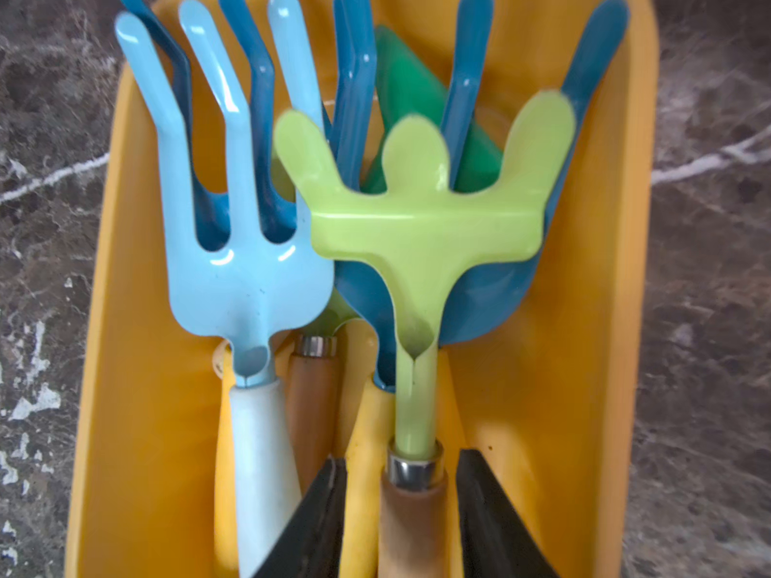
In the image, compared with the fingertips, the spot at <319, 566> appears lower.
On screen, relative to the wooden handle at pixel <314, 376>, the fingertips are lower.
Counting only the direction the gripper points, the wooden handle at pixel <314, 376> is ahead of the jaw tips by 4.9 centimeters.
